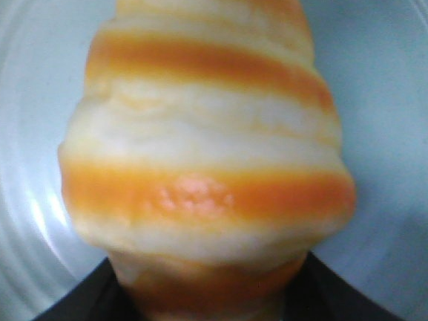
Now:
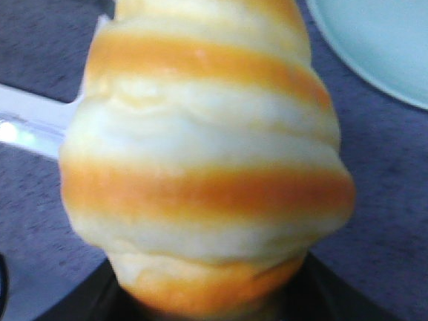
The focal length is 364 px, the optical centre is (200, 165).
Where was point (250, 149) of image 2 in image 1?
moved
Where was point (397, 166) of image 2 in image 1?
out of view
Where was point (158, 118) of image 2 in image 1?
moved
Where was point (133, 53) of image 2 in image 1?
moved
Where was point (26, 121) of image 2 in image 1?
out of view
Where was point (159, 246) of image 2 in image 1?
moved
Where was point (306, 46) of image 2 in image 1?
moved
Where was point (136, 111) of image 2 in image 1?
moved
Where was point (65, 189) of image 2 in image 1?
moved
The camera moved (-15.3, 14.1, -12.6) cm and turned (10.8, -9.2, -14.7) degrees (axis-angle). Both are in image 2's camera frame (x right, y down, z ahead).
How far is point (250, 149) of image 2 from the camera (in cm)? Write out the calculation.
In image 1: it moved, so can't triangulate
Estimated depth ~ 7.2 cm
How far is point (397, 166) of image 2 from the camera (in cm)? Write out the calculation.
In image 1: out of view, so can't triangulate
Estimated depth ~ 24.6 cm
